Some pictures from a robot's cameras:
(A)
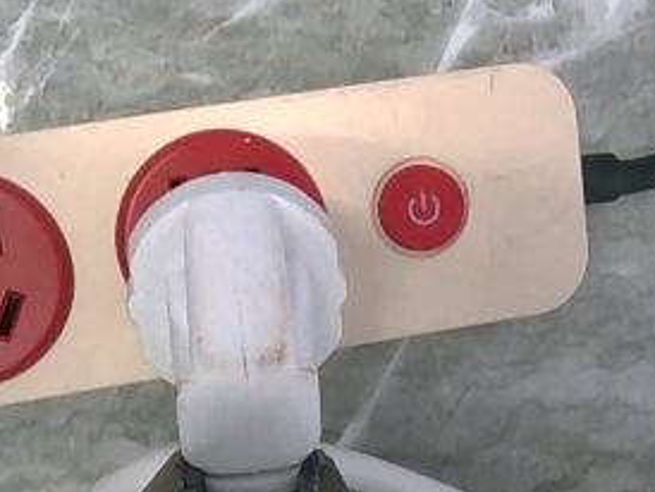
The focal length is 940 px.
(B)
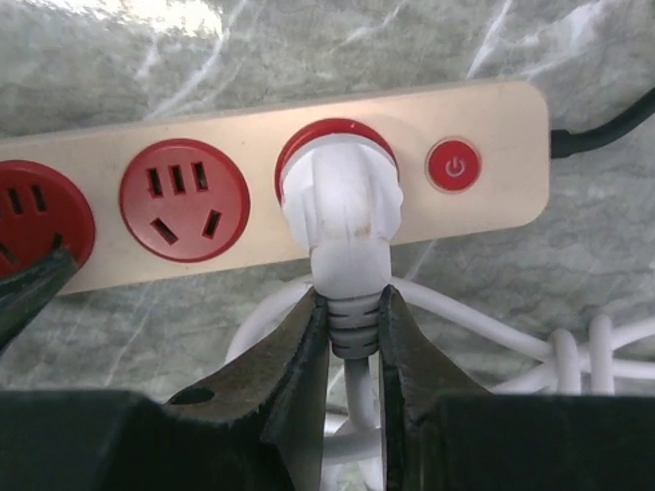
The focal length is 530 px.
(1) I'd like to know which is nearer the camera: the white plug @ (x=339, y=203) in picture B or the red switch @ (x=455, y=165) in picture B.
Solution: The white plug is the nearer one.
